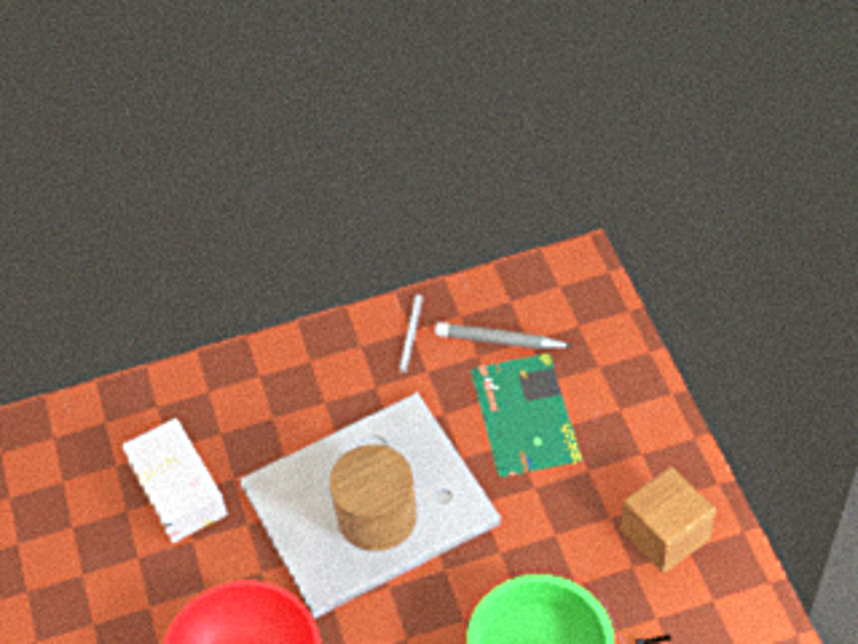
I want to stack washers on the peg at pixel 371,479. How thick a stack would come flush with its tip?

approximately 4.4 centimetres

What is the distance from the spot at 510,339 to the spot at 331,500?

approximately 16.7 centimetres

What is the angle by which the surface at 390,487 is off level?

approximately 1°

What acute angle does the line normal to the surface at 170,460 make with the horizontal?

approximately 90°

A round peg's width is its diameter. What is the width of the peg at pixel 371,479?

approximately 5.0 centimetres

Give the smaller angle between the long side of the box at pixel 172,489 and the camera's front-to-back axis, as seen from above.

approximately 26°

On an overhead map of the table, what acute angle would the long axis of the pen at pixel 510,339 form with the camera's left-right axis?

approximately 11°

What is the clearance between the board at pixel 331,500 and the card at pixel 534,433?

approximately 1.6 centimetres

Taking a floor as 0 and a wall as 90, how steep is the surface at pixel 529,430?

approximately 0°

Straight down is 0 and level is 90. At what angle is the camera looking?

approximately 37°

